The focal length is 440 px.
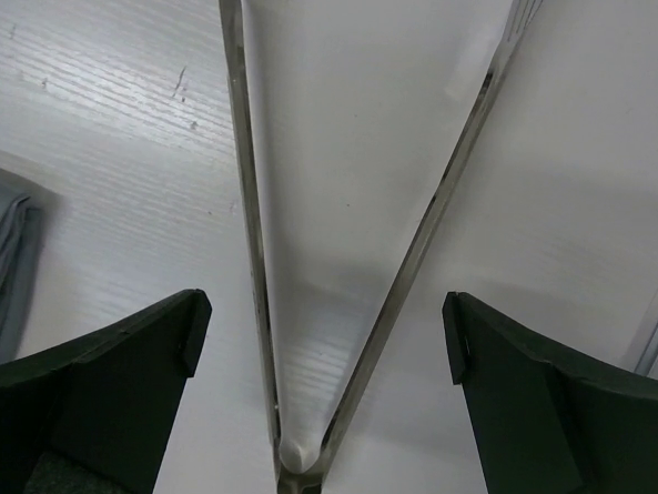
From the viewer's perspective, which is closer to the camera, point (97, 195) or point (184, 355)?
point (184, 355)

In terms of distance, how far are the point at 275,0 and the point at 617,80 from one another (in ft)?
0.479

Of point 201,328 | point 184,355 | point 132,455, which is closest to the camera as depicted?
point 132,455

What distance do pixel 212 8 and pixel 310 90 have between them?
1.99 inches

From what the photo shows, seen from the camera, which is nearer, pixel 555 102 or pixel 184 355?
pixel 184 355

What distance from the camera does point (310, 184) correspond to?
0.189 meters

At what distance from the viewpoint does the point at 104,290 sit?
0.654 ft

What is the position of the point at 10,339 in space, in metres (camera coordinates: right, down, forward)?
(-0.145, 0.042, 0.201)

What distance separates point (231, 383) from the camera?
0.207 metres

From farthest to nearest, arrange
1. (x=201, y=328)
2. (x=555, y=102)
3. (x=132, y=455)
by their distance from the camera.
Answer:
(x=555, y=102)
(x=201, y=328)
(x=132, y=455)

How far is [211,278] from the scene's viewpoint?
0.197 meters

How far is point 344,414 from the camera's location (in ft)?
0.687

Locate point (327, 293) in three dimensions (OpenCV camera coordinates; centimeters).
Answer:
(0.0, 2.1, 19.8)

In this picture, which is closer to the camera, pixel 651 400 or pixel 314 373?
pixel 651 400

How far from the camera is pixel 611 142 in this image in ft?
0.600

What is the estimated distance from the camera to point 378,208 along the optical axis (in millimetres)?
190

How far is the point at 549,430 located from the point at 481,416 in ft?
0.135

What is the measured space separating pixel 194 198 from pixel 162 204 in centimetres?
1.5

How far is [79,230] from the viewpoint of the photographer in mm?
194

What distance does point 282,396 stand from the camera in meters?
0.208

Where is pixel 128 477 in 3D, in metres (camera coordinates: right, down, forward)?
(-0.047, 0.055, 0.103)

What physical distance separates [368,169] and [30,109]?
14.5 cm

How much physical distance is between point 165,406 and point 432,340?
0.399 ft
